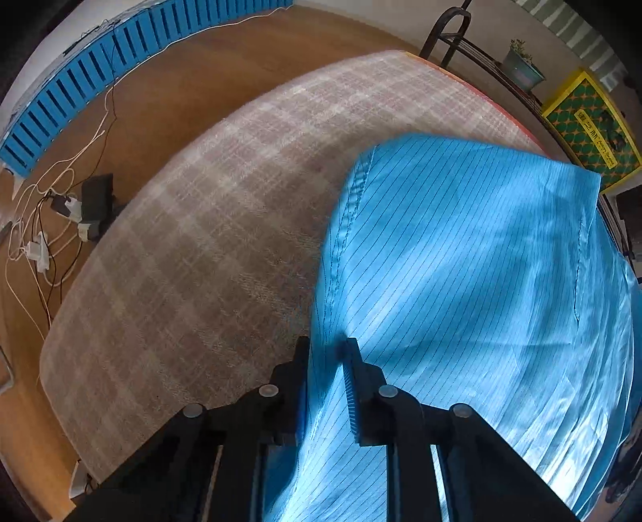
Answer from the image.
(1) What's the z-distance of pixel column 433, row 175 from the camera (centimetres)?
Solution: 14.3 centimetres
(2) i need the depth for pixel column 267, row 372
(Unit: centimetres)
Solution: 12.8 centimetres
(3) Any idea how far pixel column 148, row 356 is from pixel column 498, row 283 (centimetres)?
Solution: 22.9 centimetres
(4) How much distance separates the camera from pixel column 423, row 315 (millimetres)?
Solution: 126 millimetres
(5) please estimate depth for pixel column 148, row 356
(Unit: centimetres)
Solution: 12.1 centimetres
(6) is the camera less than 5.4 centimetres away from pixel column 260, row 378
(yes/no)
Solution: no
